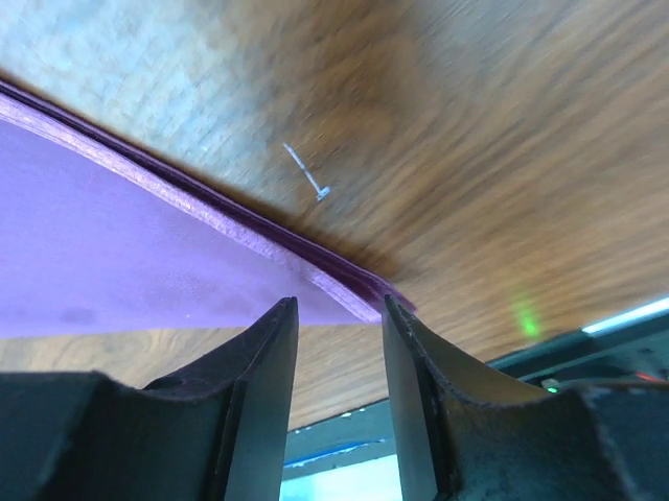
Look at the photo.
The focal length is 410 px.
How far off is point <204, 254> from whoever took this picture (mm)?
about 150 millimeters
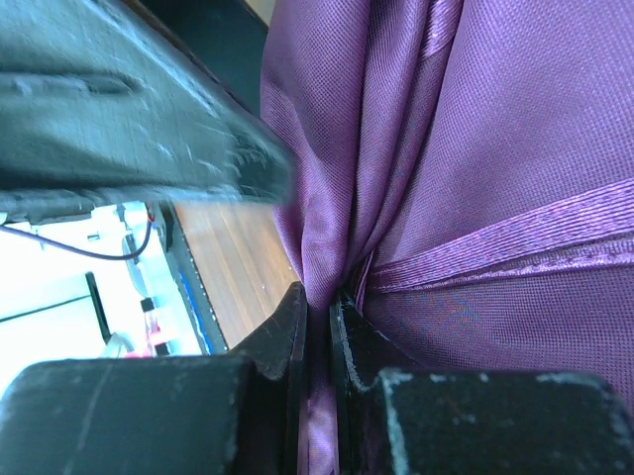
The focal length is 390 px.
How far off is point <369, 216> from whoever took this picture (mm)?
about 108 millimeters
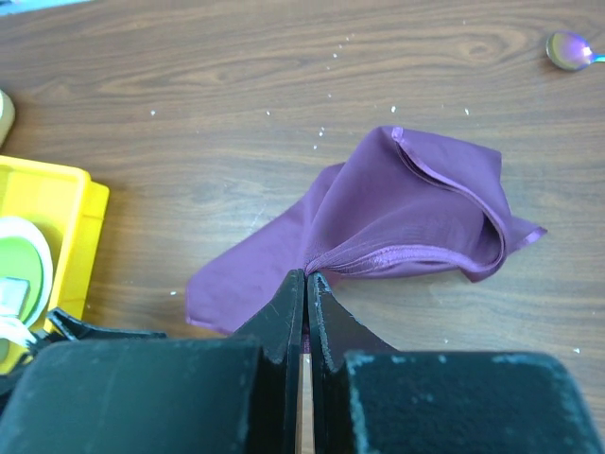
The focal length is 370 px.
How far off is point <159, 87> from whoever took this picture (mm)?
about 562 millimeters
